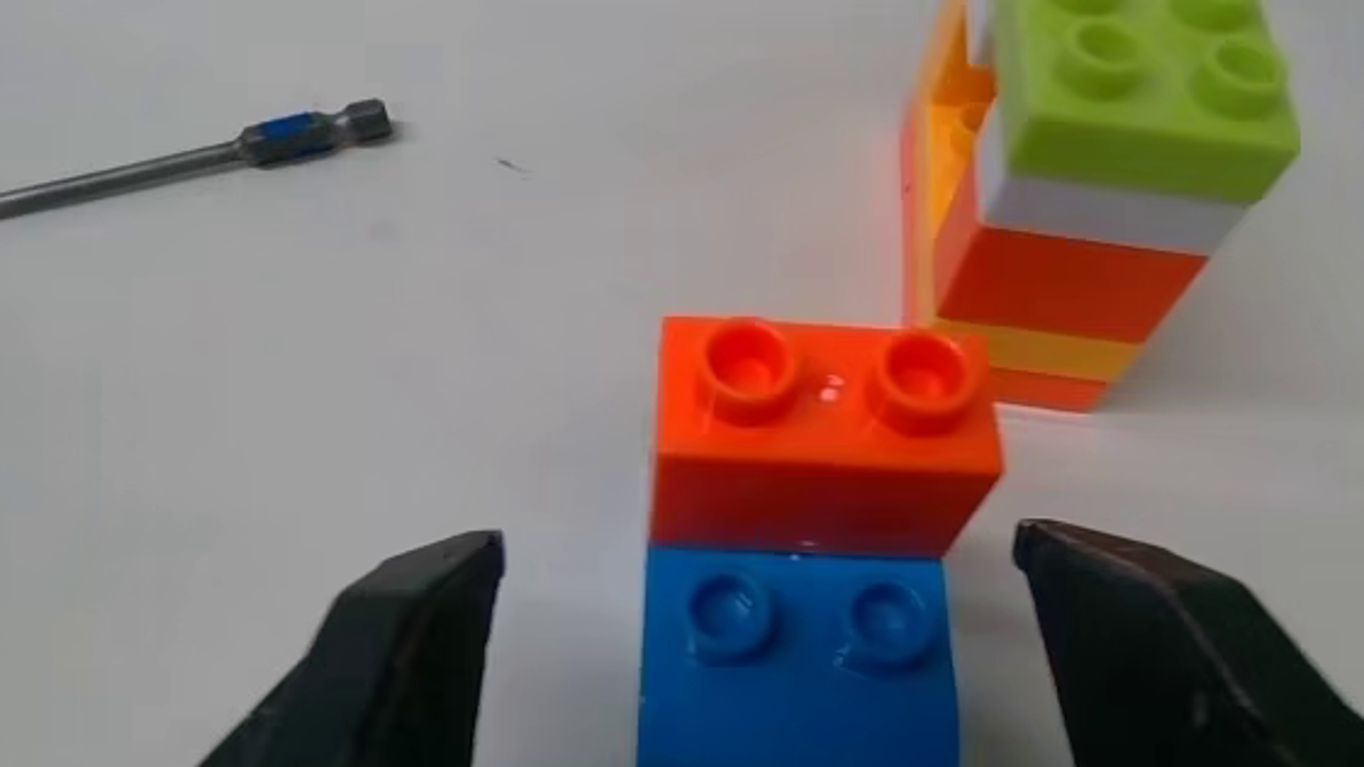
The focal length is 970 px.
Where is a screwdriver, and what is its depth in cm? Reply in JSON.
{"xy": [312, 132], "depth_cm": 17.1}
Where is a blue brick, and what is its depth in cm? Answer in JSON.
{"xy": [800, 702], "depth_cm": 10.3}
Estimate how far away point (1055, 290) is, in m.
0.136
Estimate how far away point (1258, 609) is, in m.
0.073
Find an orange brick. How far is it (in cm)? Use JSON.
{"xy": [805, 437], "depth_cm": 9.9}
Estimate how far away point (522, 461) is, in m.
0.147
